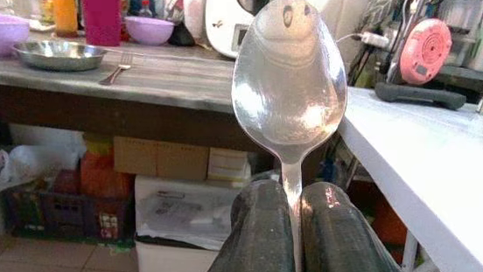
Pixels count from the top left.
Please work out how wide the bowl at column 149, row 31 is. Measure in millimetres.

68 mm

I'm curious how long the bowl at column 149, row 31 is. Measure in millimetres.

118 mm

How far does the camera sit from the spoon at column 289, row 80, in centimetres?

12 cm

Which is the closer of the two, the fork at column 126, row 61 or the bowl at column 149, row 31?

the fork

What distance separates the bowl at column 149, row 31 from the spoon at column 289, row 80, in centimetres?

99 cm

